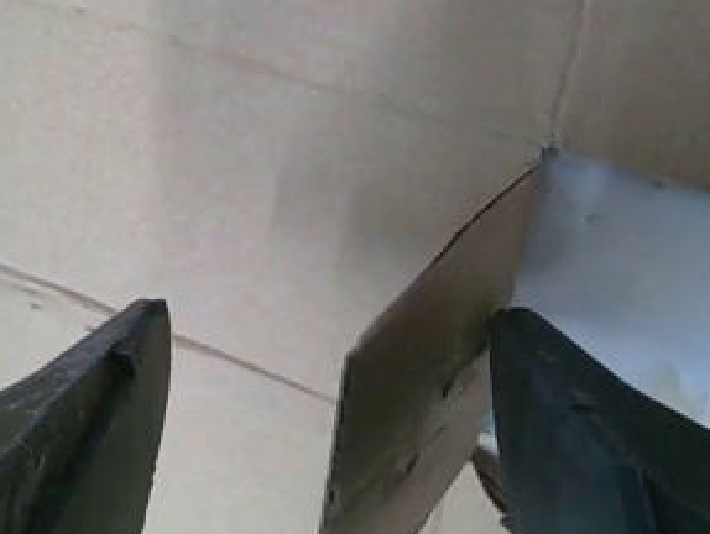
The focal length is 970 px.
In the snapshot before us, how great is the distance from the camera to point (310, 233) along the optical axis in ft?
0.561

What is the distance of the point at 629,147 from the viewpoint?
0.457 ft

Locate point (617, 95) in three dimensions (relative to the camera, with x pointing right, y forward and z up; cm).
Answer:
(3.7, 13.7, 2.5)

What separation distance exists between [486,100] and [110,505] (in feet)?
0.257

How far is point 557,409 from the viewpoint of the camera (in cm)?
10.7

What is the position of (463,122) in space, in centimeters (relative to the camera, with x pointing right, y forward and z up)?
(1.7, 14.9, 2.2)

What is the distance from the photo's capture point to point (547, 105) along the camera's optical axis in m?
0.142

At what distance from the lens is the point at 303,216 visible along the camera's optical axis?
17.0 centimetres

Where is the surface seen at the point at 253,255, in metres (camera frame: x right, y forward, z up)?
(-0.019, 0.179, 0.002)

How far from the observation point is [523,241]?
153 millimetres

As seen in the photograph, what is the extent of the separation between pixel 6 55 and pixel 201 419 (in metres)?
0.083

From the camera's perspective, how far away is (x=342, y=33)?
0.151 meters

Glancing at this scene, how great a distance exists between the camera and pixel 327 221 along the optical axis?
0.168 meters

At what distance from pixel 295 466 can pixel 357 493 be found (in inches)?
2.90

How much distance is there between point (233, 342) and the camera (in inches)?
7.50

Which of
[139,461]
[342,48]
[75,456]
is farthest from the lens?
[342,48]

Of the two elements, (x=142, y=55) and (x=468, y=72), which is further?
(x=142, y=55)

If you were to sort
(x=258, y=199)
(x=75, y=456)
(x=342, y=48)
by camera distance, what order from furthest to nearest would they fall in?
(x=258, y=199)
(x=342, y=48)
(x=75, y=456)

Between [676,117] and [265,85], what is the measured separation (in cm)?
6.6

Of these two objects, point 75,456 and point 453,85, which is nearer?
point 75,456

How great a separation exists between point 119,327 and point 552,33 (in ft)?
0.239

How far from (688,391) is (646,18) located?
0.194 ft

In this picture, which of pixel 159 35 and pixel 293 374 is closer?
pixel 159 35
